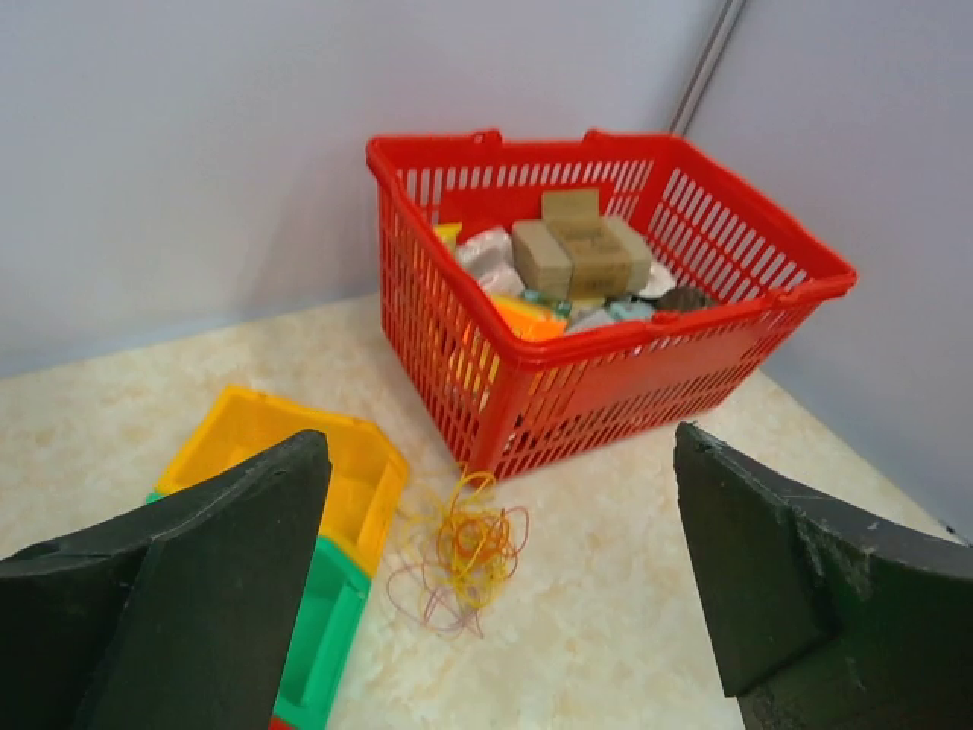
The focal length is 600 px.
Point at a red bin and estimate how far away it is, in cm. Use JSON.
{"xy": [514, 406], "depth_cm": 48.7}
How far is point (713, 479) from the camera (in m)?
0.12
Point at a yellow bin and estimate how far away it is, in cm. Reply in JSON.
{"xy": [245, 422], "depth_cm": 55.2}
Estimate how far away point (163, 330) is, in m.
0.66
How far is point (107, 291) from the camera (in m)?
0.60
